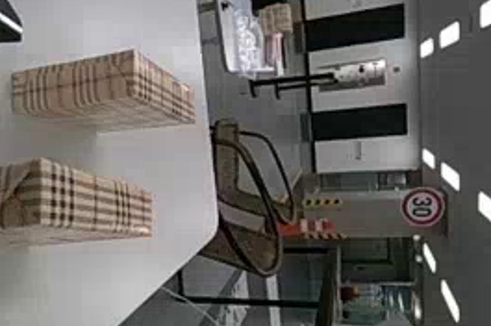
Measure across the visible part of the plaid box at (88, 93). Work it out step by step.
Actual size ~ 12.8 cm
Opposite edges: (13, 100), (184, 85)
Apparent size = sqrt((184 - 13)**2 + (100 - 85)**2) = 172 px
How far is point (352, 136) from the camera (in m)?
9.679
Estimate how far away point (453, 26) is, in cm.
639.8
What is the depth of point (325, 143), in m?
9.862
